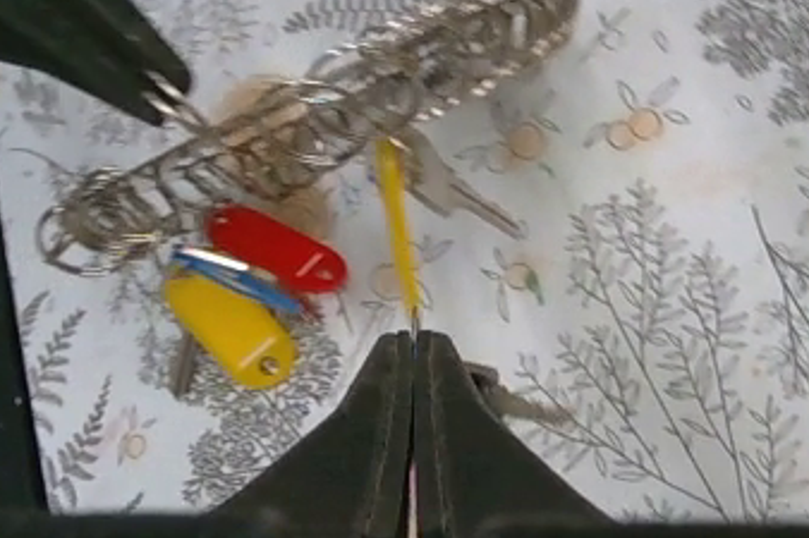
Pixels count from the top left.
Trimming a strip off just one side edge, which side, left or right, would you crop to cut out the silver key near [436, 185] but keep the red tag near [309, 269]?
right

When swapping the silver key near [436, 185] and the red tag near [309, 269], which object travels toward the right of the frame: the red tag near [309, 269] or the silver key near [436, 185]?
the red tag

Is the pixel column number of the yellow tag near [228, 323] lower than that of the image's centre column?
yes

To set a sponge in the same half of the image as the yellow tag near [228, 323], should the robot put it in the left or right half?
left

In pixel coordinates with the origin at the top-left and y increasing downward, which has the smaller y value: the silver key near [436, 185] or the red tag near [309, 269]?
the silver key

